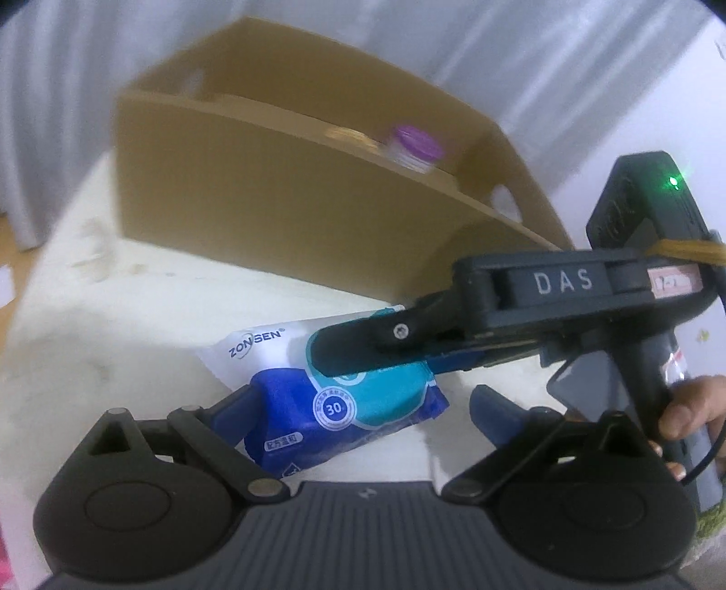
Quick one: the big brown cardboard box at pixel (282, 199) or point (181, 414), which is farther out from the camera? the big brown cardboard box at pixel (282, 199)
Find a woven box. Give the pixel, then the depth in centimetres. There isn't a woven box in this view.
